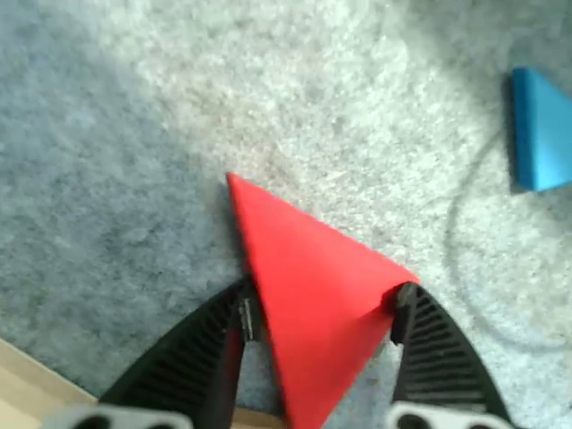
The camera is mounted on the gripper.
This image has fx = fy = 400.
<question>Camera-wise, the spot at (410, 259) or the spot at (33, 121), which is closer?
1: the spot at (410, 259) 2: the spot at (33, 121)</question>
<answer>2</answer>
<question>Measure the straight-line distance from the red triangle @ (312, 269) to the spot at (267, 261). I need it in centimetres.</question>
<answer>1.3 centimeters</answer>
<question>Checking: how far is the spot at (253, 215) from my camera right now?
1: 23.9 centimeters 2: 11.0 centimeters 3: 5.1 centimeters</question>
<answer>2</answer>
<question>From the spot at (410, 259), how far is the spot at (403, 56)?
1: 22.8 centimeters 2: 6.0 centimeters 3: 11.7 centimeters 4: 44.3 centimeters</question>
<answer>2</answer>
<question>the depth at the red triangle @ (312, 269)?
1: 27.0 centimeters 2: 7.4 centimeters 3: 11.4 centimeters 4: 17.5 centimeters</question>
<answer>3</answer>
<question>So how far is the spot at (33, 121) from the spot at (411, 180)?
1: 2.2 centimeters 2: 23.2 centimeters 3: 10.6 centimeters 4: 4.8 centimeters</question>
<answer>3</answer>
